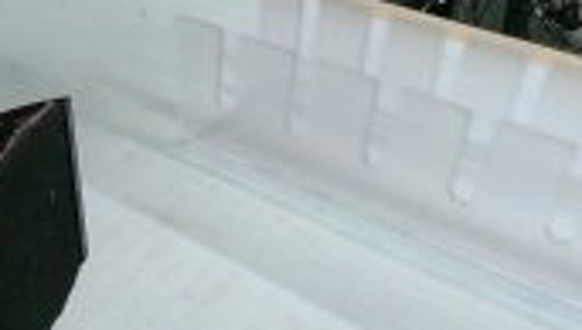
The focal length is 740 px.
The offset in depth of the spot at (362, 144) relative to the spot at (28, 280) is 0.218 metres.
Measured from the camera, the farther of the spot at (430, 311) and the spot at (62, 76) is the spot at (62, 76).
As the crow flies, the spot at (362, 144) to the spot at (529, 294) is 0.086 metres.
